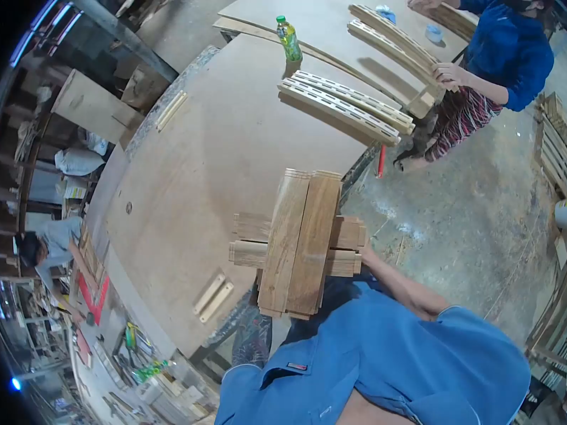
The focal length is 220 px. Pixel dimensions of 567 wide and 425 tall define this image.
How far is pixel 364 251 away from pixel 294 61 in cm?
74.4

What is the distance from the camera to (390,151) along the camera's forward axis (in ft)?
4.454

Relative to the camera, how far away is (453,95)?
722mm

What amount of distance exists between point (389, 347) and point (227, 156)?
705mm

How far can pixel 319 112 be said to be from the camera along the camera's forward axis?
2.078 ft

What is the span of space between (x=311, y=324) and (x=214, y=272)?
397 mm

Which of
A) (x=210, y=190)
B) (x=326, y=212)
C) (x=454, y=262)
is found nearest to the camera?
(x=326, y=212)

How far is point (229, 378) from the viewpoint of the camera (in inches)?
11.93

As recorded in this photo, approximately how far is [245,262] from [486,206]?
6.002 feet

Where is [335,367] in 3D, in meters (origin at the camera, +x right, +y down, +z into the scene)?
(0.060, 0.195, 0.217)

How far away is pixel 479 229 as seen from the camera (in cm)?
115.0

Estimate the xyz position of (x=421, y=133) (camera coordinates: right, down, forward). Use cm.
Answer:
(105.6, -62.5, 136.4)

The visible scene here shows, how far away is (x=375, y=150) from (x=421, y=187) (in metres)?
0.943

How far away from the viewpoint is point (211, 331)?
676 millimetres

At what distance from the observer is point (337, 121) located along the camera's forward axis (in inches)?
24.25

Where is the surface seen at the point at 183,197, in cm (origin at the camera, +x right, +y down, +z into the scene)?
(-37.5, -5.5, 74.8)

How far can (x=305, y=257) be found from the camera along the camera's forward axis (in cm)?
32.3

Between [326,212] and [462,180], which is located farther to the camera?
[462,180]

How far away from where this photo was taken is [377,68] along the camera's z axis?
59.4cm

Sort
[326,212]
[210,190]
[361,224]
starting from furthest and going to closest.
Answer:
[210,190], [361,224], [326,212]

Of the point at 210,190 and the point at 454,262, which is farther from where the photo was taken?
the point at 454,262

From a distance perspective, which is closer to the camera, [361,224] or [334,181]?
[334,181]

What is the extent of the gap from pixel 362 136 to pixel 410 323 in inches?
20.99
